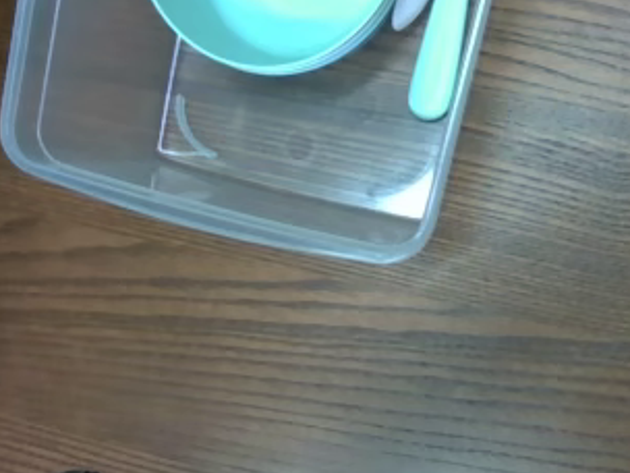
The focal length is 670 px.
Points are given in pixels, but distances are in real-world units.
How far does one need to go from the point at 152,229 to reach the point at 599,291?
0.798 feet

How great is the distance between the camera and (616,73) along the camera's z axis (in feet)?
1.019

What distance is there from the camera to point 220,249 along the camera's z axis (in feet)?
1.243

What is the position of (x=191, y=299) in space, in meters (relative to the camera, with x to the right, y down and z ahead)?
(-0.066, 0.035, 0.385)

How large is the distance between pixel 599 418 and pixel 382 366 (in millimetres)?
115

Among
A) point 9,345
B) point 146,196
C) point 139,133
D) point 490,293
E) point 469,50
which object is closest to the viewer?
point 146,196

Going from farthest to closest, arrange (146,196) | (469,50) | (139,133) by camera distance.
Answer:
(139,133), (469,50), (146,196)

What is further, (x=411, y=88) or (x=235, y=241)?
(x=235, y=241)

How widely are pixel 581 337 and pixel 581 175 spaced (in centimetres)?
8.1

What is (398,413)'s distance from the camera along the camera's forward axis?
13.82 inches

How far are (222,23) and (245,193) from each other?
8.6 cm

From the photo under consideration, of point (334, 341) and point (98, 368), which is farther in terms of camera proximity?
point (98, 368)

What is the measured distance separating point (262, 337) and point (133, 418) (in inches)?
3.66

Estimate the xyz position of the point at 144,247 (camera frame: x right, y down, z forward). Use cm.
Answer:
(-9.3, 0.7, 39.3)

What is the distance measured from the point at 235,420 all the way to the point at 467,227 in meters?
0.167

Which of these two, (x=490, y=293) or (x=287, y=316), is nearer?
(x=490, y=293)

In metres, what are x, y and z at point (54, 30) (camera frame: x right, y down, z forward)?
(-0.106, -0.085, 0.302)

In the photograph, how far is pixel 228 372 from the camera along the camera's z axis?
14.97 inches

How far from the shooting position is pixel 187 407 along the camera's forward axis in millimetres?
389

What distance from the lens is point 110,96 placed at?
0.353 m

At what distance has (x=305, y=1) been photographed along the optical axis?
0.340m

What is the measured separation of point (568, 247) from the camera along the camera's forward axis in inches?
12.62

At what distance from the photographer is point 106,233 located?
1.312 feet
